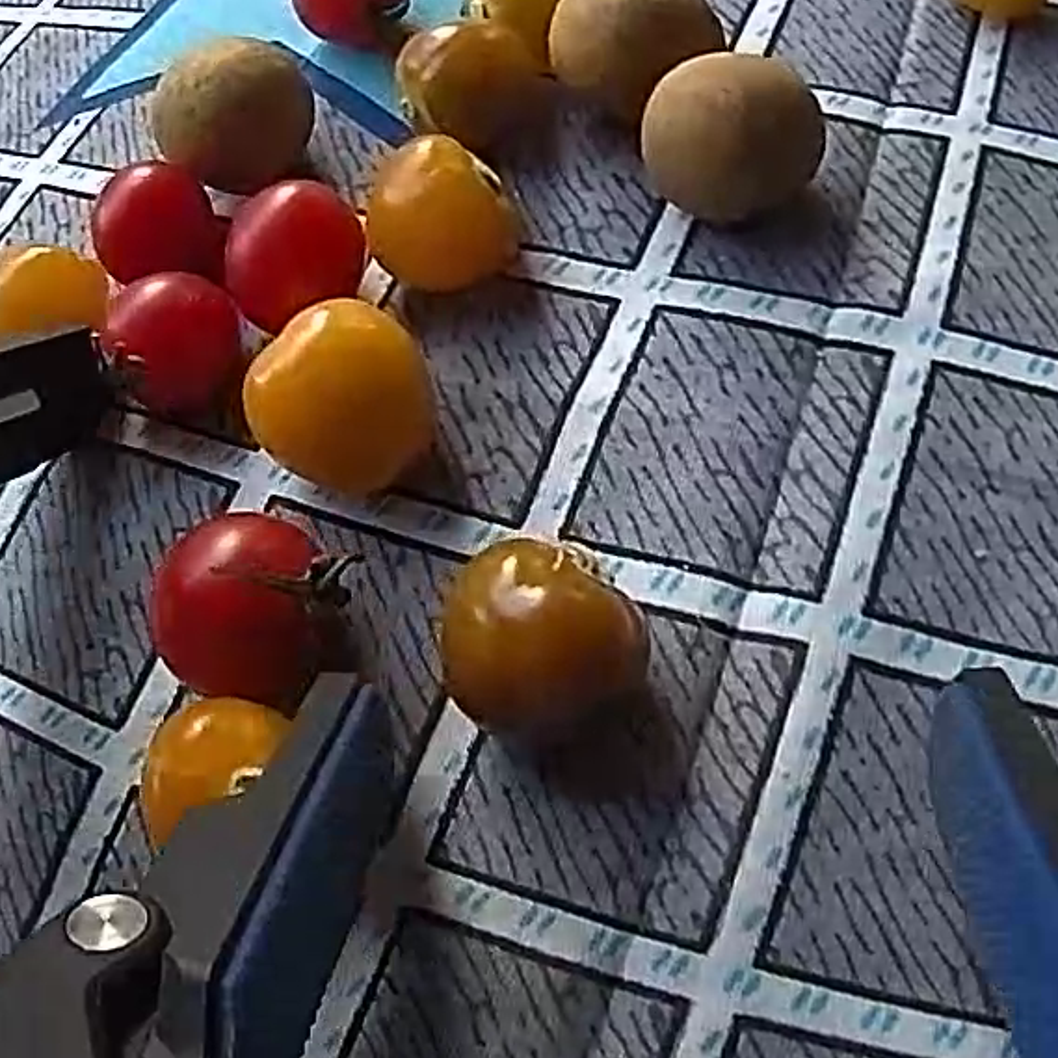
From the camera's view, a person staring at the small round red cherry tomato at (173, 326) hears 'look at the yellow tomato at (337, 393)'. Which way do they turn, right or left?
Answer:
right
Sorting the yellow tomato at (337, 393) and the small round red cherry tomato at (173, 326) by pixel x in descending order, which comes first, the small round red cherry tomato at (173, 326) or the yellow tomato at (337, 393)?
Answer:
the yellow tomato
